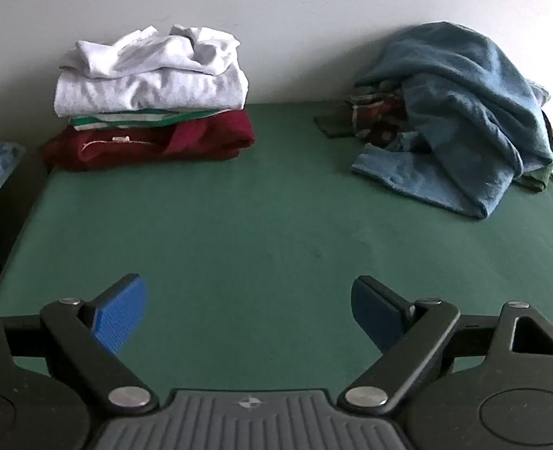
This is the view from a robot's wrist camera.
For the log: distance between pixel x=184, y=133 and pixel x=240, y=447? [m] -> From pixel x=184, y=133 to pixel x=240, y=447 it is 0.480 m.
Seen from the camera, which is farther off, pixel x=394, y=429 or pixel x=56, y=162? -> Ranking pixel x=394, y=429 and pixel x=56, y=162 by depth, the farther comes out as pixel x=56, y=162.
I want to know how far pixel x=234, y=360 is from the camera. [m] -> The z-distance from the camera to pixel x=234, y=360 is 0.315 m.
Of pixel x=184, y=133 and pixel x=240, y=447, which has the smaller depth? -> Of pixel x=240, y=447 and pixel x=184, y=133, the one nearer the lens is pixel x=240, y=447.
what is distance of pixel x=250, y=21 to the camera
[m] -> In camera coordinates, pixel x=250, y=21 has a depth of 0.588 m.
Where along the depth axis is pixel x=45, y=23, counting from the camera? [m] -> Measured from the camera, pixel x=45, y=23 is 0.510 m away.
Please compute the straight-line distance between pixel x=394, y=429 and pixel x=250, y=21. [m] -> From pixel x=394, y=429 to pixel x=250, y=21 it is 0.647 m.
